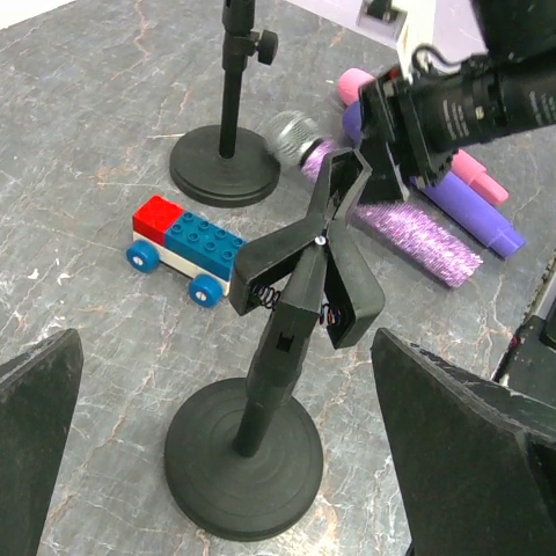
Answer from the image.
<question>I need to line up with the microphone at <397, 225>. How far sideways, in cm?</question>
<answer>Right 15 centimeters.</answer>
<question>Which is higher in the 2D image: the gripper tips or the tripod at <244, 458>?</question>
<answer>The gripper tips.</answer>
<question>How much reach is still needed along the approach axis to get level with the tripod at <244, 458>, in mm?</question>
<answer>38 millimeters.</answer>
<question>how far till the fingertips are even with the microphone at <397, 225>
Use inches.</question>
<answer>10 inches.</answer>
